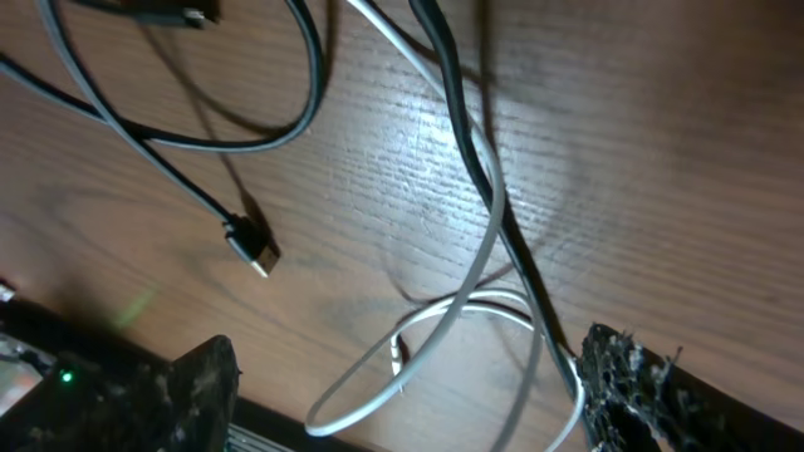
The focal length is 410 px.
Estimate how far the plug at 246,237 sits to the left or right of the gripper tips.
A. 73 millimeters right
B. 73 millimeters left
B. 73 millimeters left
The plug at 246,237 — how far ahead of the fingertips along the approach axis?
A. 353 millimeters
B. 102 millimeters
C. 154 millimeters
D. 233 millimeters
B. 102 millimeters
